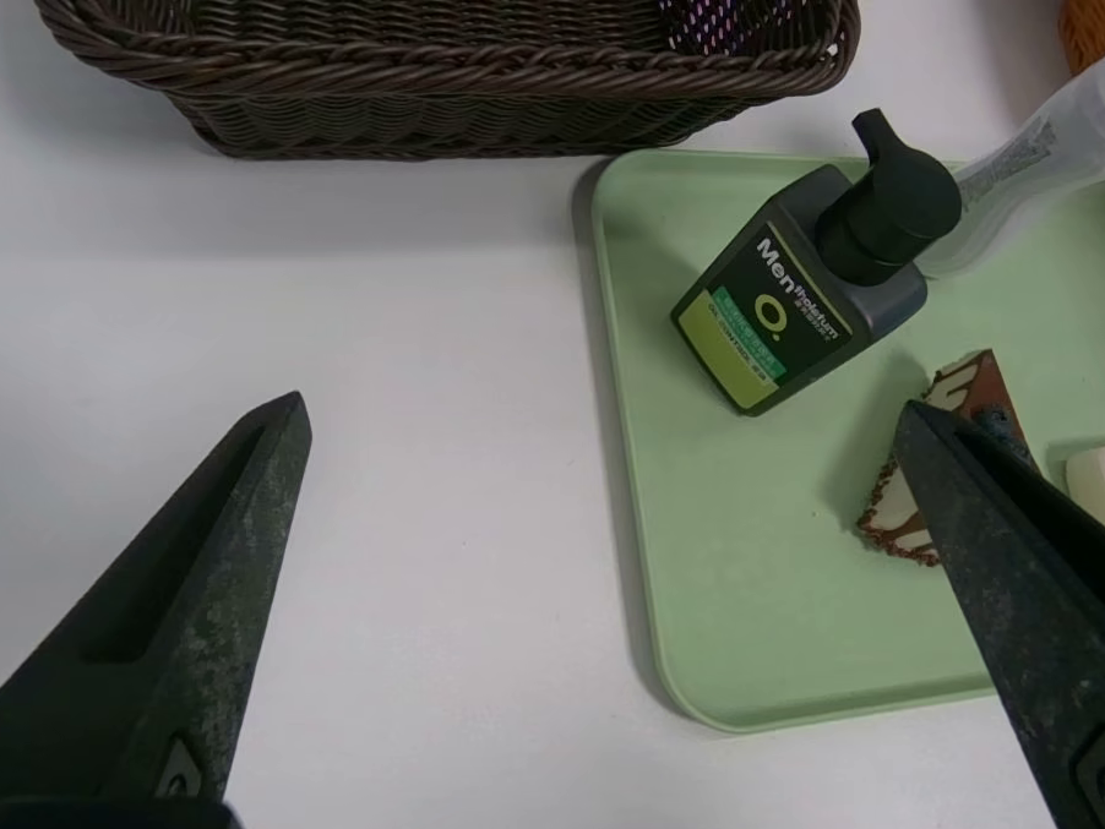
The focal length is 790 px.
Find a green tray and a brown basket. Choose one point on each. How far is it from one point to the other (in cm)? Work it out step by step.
Green tray: pixel (787, 636), depth ≈ 33.8 cm
Brown basket: pixel (444, 74), depth ≈ 26.6 cm
Offset across the image ≈ 24.9 cm
Depth offset = 33.8 - 26.6 = 7.2 cm
Total distance = √(offset across the image² + depth offset²) = √(24.9² + 7.2²) = 25.9 cm
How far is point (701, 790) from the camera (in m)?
0.313
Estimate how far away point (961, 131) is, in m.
0.450
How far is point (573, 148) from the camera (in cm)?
37.6
